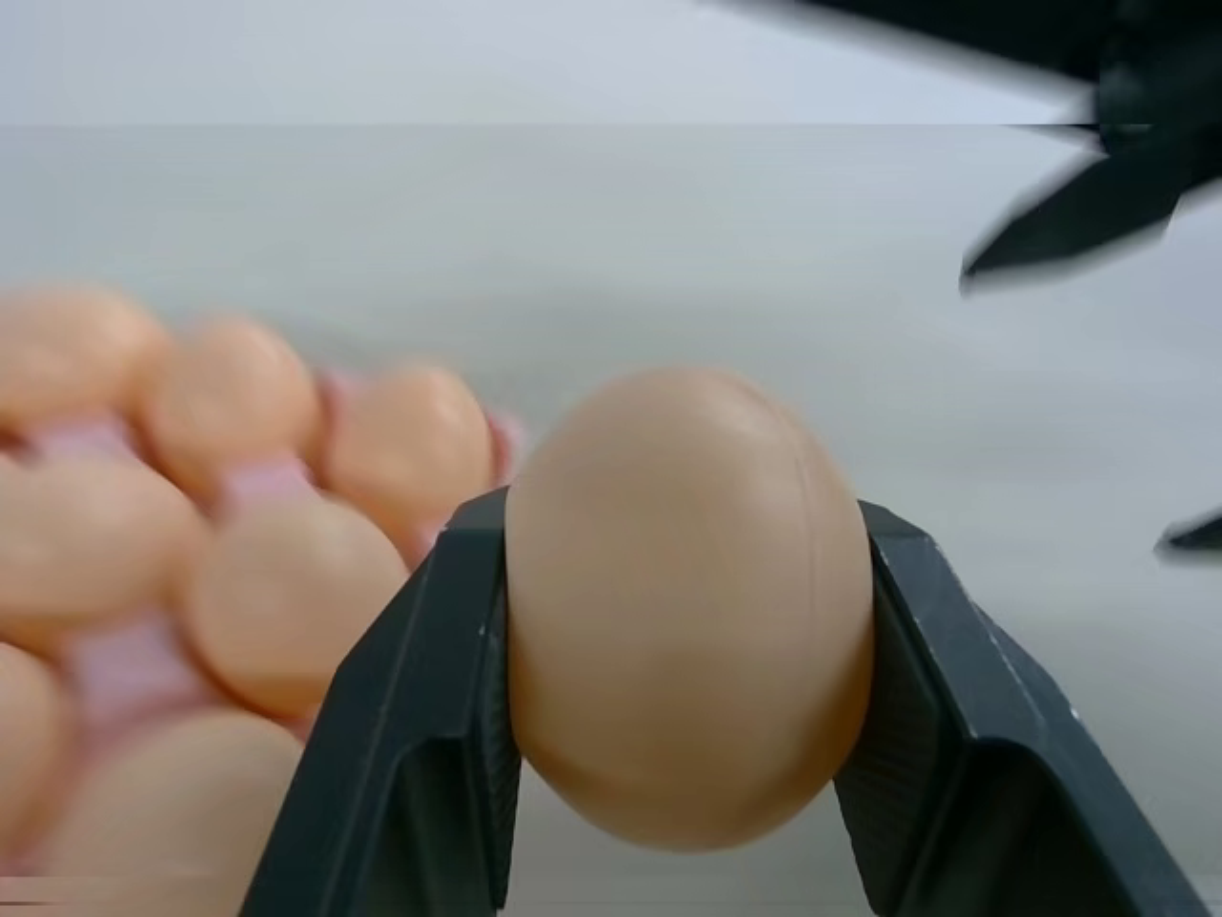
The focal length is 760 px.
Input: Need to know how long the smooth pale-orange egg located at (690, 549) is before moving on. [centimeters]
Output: 4.8
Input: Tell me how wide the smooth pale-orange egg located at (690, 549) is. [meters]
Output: 0.033
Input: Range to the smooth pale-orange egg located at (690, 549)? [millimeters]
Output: 66
